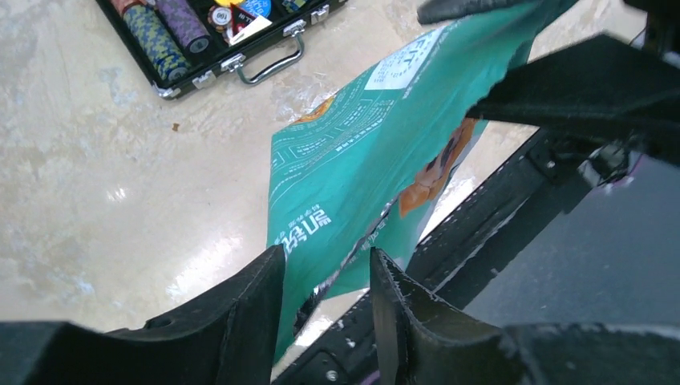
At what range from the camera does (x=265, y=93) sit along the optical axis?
0.484 metres

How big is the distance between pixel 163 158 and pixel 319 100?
227 millimetres

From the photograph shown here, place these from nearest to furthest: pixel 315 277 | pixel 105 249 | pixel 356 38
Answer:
pixel 315 277, pixel 105 249, pixel 356 38

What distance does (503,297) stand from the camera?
1.645 ft

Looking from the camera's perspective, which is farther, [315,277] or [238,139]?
[238,139]

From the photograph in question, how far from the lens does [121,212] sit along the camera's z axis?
448 millimetres

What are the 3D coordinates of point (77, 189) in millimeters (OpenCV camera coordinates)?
(-349, -8, 443)

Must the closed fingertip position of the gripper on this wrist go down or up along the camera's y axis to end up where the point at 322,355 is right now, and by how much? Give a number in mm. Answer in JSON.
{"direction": "down", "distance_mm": 191}

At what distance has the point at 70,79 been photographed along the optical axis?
45.1 cm

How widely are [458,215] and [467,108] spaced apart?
388mm

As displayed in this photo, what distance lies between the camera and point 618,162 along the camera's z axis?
0.524m

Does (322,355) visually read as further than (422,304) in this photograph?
Yes

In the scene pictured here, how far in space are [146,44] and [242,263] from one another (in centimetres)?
30.3

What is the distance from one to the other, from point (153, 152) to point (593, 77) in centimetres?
48.1

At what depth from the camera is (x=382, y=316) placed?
10.0 centimetres

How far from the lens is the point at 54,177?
44.1cm

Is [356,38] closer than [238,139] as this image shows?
No

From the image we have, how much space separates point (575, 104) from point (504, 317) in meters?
0.452

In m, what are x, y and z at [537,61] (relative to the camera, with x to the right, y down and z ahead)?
(0.087, -0.061, 0.154)

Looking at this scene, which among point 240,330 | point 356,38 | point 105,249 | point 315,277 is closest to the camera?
point 240,330

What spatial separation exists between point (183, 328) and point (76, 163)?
1.648ft

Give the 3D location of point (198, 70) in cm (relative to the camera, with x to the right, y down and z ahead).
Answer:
(-18.8, -15.9, 43.9)

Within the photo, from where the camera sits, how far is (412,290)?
96mm

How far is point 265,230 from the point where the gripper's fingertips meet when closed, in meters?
0.339

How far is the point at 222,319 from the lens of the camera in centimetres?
7.2

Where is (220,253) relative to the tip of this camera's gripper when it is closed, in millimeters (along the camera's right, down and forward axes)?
(-160, 53, 313)

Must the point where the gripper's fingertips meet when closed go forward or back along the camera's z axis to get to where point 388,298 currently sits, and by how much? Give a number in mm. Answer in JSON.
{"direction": "back", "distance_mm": 57}
